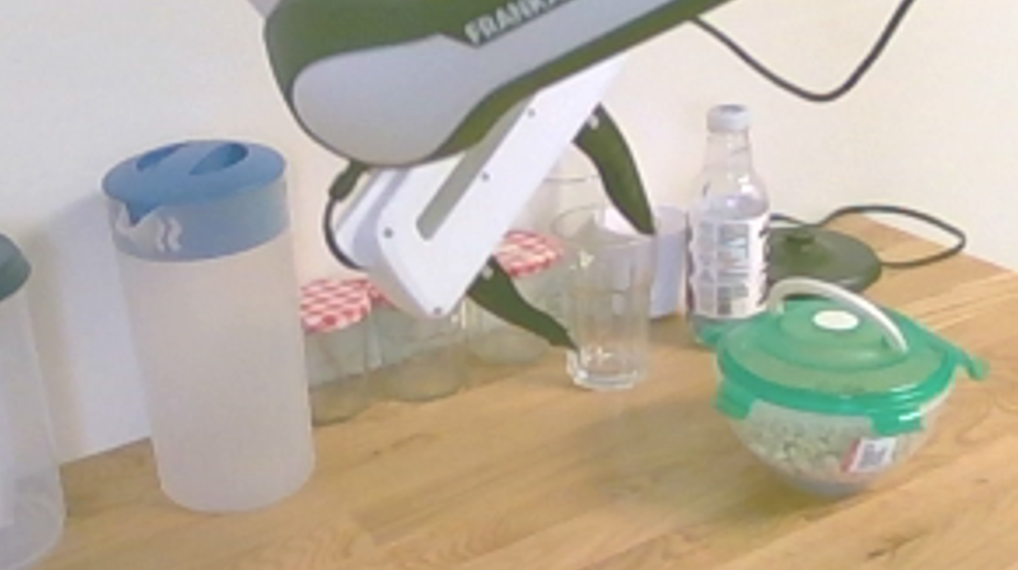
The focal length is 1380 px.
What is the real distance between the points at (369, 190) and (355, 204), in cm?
1.1
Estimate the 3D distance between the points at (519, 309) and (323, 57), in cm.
28.3
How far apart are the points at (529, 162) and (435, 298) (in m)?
0.093
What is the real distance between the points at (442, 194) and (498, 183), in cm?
3.6
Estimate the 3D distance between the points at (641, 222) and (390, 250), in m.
0.186
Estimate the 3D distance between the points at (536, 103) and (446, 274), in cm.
10.7
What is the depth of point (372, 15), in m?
0.528
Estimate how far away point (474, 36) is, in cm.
51.4
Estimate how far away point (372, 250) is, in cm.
71.7
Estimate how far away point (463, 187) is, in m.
0.740
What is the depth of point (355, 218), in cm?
71.8
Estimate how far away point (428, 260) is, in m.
0.737
